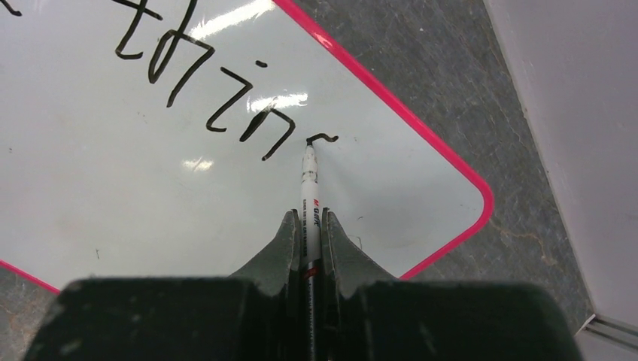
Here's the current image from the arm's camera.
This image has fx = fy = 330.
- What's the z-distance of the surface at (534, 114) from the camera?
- Relative to the camera, the surface at (534, 114) sits at a depth of 0.499 m.
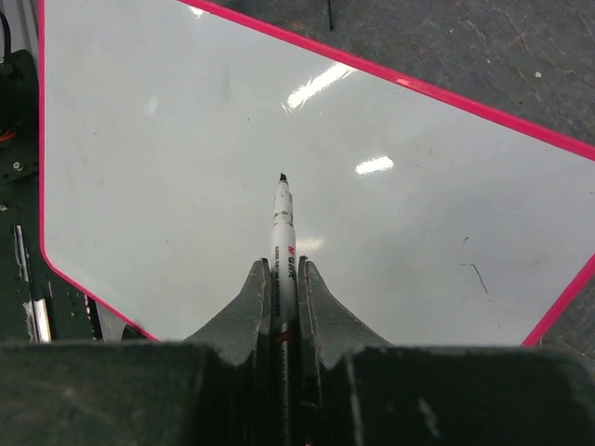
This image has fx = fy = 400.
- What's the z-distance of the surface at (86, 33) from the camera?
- Relative to the camera, the surface at (86, 33) sits at a depth of 0.299 m.
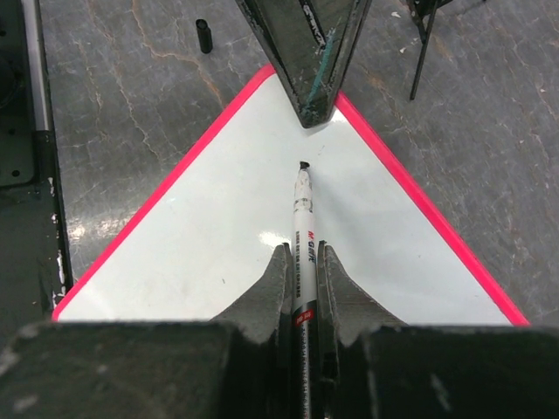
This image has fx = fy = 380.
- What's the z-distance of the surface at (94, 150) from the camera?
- Relative to the camera, the surface at (94, 150) sits at a depth of 0.379 m.
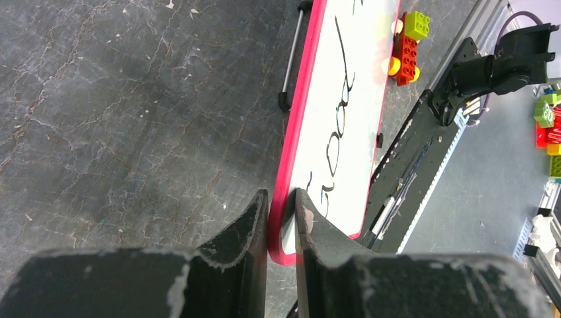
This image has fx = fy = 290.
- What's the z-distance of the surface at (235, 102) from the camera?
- Relative to the camera, the surface at (235, 102) sits at a depth of 0.339 m.
